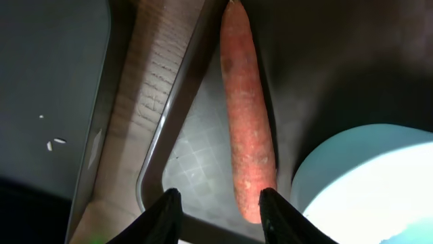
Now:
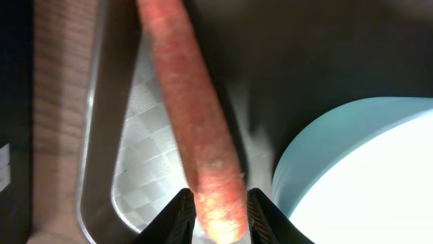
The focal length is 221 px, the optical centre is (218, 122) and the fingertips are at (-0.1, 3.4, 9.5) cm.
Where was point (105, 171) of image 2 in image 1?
[164, 156]
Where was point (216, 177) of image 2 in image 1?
[262, 170]
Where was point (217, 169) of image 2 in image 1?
[264, 164]
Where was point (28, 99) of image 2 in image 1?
[114, 93]
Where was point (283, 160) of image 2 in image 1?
[303, 166]
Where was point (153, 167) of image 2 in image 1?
[201, 157]
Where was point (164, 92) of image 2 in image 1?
[233, 104]
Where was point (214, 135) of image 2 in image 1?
[265, 139]
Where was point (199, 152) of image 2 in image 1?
[253, 150]
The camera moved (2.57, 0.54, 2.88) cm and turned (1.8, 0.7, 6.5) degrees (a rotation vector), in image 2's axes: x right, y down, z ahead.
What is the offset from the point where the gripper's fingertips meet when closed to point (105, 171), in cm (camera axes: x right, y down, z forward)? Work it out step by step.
In image 1: (164, 156)
Lens distortion: small
With the camera's turn undone = (164, 156) rotated by (-1.8, -0.7, -6.5) degrees = (165, 169)
Shift in x = 165 - 105 = 60 px
Pixels from centre = 165 - 218 = -53 px
Depth = (focal length * move right - pixels from centre * move ahead) / shift = (221 * 2.57 - (-53) * 2.88) / 60 = (567.97 - (-152.64)) / 60 = 720.61 / 60 = 12.0 cm
Right of the camera = (x - centre x) * depth / focal length = (105 - 218) * 12.0 / 221 = -6.1 cm
Down from the camera = (y - centre y) * depth / focal length = (171 - 122) * 12.0 / 221 = 2.7 cm
From the fingertips = (right, down, depth) - fingertips = (-6.1, 2.7, 12.0) - (-0.1, 3.4, 9.5) = (-6.0, -0.7, 2.5) cm
Between the fingers? no
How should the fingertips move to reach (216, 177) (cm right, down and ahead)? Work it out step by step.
In image 1: (262, 170)
Lens distortion: small
With the camera's turn undone = (262, 170) rotated by (-1.8, -0.7, -6.5) degrees = (265, 172)
Shift in x = 265 - 216 = 49 px
Pixels from centre = 265 - 218 = 47 px
Depth = (focal length * move right - pixels from centre * move ahead) / shift = (221 * 2.57 - 47 * 2.88) / 49 = (567.97 - 135.36) / 49 = 432.61 / 49 = 8.8 cm
Right of the camera = (x - centre x) * depth / focal length = (216 - 218) * 8.8 / 221 = -0.1 cm
Down from the camera = (y - centre y) * depth / focal length = (177 - 122) * 8.8 / 221 = 2.2 cm
From the fingertips = (right, down, depth) - fingertips = (-0.1, 2.2, 8.8) - (-0.1, 3.4, 9.5) = (0.0, -1.2, -0.7) cm
Between the fingers? maybe
